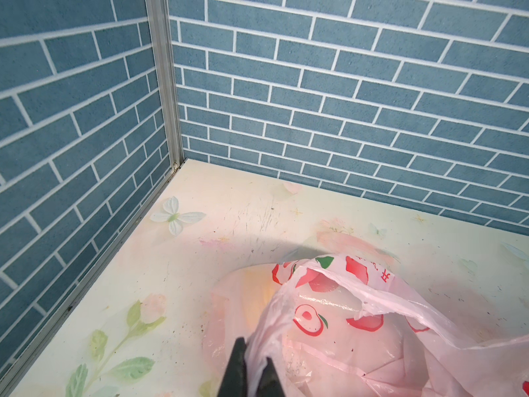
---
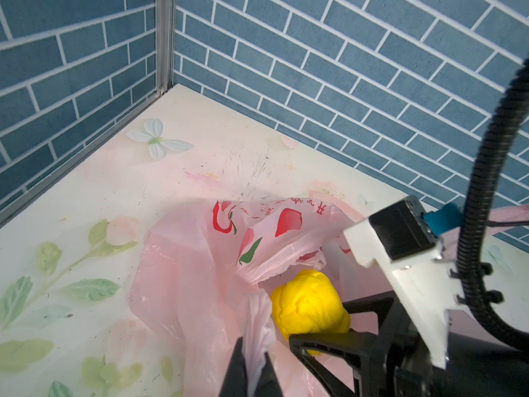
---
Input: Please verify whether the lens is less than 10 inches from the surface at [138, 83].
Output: no
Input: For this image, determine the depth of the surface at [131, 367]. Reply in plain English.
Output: Approximately 8.1 inches.
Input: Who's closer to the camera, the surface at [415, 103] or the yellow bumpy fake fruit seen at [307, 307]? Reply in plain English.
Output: I'd say the yellow bumpy fake fruit seen at [307, 307].
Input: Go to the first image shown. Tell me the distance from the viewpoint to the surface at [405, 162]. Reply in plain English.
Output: 23.8 inches or so.
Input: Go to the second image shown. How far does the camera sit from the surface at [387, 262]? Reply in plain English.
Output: Estimated at 5.2 inches.
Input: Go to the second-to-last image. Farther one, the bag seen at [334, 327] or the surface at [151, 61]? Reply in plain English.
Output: Probably the surface at [151, 61].
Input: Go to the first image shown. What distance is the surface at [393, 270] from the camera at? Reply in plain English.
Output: I'd estimate 18.7 inches.
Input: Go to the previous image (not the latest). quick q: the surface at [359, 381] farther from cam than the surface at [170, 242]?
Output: no
